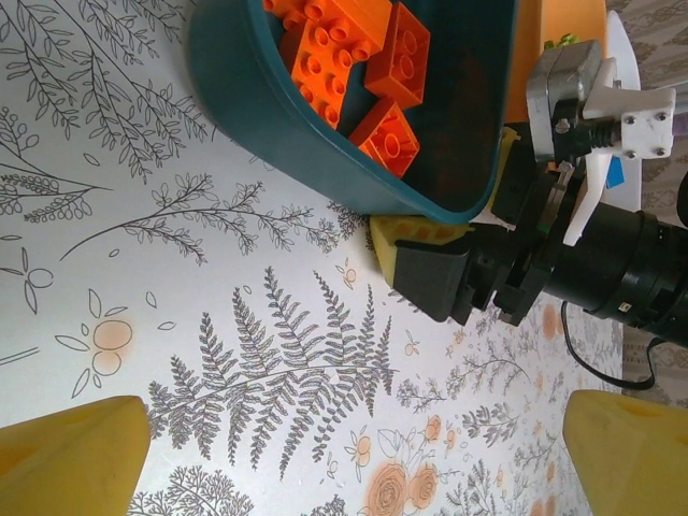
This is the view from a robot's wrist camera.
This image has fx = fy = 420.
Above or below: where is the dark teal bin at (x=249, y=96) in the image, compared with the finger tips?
Above.
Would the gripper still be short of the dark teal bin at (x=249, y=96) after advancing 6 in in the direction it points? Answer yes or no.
No.
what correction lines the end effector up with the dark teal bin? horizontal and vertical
Left 1.4 in and up 2.3 in.
